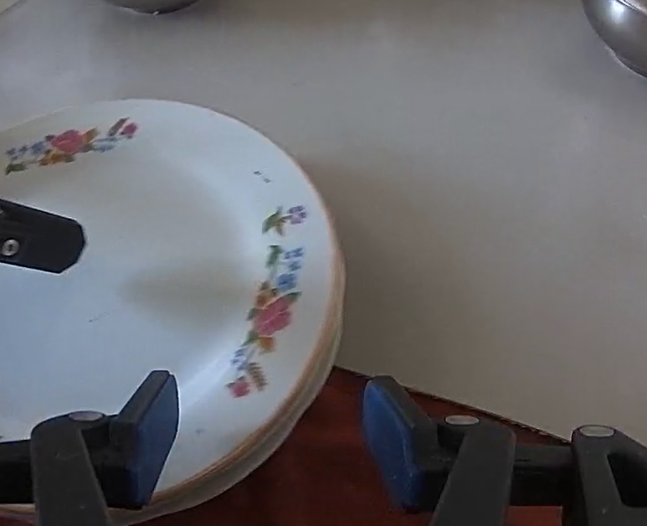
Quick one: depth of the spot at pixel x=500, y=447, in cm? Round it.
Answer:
9 centimetres
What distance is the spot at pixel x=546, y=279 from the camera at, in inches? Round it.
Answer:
10 inches
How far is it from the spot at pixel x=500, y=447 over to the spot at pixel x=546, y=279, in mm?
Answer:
170 millimetres
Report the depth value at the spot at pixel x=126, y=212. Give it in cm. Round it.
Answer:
23 centimetres
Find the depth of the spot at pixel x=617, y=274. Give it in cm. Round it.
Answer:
25 centimetres
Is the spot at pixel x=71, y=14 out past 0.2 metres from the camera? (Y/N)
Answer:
Y
